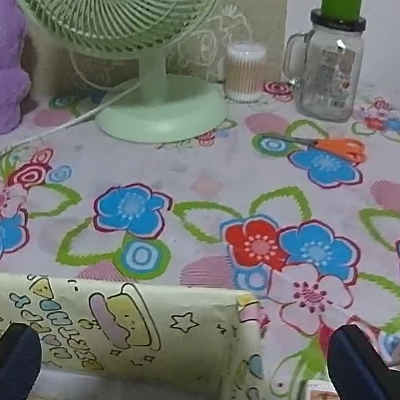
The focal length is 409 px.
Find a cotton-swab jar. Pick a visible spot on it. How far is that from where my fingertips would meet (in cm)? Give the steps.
Where the fingertips would meet: pixel (186, 331), depth ≈ 12.9 cm
Cotton-swab jar: pixel (245, 71), depth ≈ 51.9 cm
Ahead = object depth - fingertip depth = 51.9 - 12.9 = 39.0 cm
Right of the fingertips ≈ 8.4 cm
Down from the fingertips ≈ -23.6 cm
Total distance = √(ahead² + right² + down²) = √(39.0² + 8.4² + (-23.6)²) = 46.4 cm
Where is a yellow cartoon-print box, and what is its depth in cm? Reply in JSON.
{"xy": [120, 316], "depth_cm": 19.6}
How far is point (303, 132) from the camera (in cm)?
48.5
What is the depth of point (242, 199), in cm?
38.9
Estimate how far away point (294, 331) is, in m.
0.276
